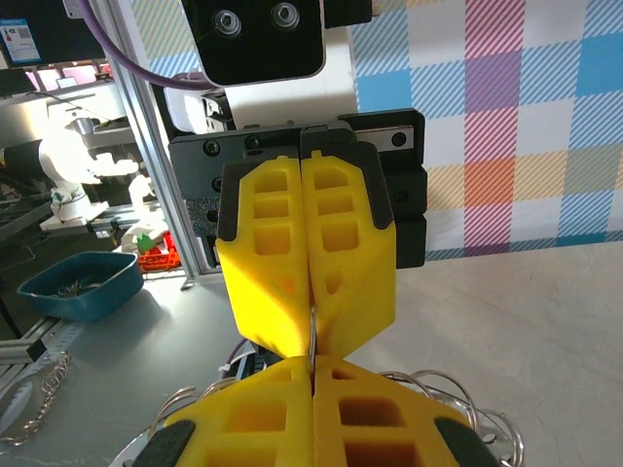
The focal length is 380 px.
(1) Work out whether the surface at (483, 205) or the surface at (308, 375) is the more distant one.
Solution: the surface at (483, 205)
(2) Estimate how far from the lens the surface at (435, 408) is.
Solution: 6.6 centimeters
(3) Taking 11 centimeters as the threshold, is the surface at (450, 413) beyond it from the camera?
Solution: no
